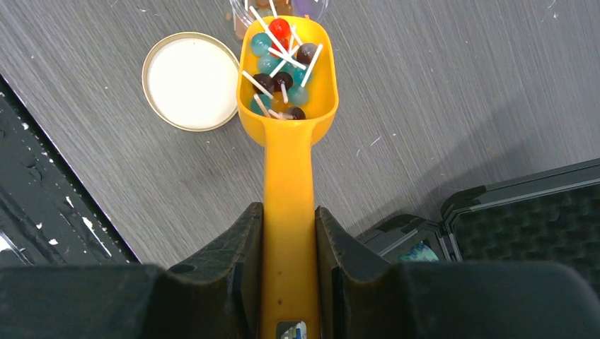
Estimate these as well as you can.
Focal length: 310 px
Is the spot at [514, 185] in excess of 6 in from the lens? yes
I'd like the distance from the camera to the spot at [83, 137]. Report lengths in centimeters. ~25.2 cm
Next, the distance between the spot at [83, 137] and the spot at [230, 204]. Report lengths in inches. ~5.3 in
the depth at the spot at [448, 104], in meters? ~0.371 m
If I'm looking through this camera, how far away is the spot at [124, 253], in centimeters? ~27.1 cm
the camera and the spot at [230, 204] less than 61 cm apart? yes
